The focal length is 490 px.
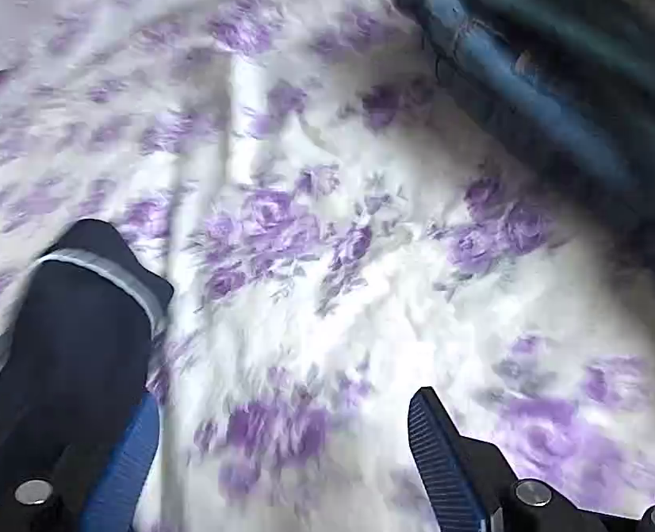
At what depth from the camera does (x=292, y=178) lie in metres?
0.23

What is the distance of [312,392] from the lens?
0.17 m

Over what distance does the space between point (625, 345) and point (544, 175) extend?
7.4 centimetres

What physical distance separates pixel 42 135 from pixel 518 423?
0.52 meters

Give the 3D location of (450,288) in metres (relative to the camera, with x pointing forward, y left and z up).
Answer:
(0.171, -0.044, -0.008)

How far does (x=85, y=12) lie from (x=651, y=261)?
22.19 inches

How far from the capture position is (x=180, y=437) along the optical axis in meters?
0.18

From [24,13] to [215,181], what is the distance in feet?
1.70

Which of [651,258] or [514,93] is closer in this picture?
[651,258]

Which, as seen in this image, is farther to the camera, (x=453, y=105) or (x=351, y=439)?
(x=453, y=105)

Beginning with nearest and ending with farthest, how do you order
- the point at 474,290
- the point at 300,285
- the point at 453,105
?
1. the point at 474,290
2. the point at 300,285
3. the point at 453,105

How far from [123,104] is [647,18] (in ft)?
1.35

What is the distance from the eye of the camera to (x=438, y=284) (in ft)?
0.57

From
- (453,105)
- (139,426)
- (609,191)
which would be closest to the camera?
(139,426)

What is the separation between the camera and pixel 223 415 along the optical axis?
0.574 ft

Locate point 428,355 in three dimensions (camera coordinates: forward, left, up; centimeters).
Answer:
(15.9, -3.4, -3.0)

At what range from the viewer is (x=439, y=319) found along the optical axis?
16.6cm

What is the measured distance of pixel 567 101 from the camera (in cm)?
15.4

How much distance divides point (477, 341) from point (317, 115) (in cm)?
15.6

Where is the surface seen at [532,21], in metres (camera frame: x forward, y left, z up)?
(0.167, -0.085, 0.098)

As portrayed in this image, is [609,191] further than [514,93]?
No

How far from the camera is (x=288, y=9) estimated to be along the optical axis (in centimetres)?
34.6

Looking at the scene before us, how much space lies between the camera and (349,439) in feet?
0.50
